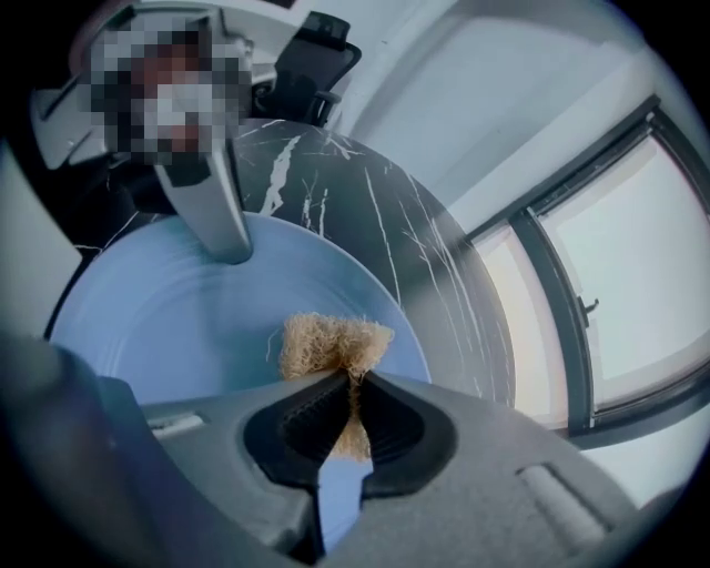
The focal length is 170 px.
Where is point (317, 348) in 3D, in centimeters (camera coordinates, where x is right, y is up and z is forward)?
(-2.6, -4.4, 10.9)

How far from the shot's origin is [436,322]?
0.200 meters

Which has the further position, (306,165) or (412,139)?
(412,139)

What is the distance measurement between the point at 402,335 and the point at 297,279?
0.089 metres

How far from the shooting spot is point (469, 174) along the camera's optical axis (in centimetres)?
38.6

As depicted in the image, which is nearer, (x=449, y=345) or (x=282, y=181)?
(x=282, y=181)

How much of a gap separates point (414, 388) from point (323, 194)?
8.55 inches

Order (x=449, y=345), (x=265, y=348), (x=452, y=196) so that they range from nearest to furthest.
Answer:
(x=265, y=348) → (x=449, y=345) → (x=452, y=196)

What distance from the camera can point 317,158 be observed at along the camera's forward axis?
9.02 inches

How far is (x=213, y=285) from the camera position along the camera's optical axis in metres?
0.092

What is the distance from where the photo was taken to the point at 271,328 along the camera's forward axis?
10.4 cm

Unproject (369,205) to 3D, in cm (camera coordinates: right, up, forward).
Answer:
(2.0, 11.7, 23.5)

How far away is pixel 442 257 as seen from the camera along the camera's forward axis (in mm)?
284

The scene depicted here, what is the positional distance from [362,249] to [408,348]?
117 millimetres

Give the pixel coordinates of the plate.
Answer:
(166, 322)

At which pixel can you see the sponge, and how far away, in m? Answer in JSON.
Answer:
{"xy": [332, 346], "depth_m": 0.109}

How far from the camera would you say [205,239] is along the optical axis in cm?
7.2

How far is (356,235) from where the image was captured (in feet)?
0.628

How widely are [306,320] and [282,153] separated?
239mm
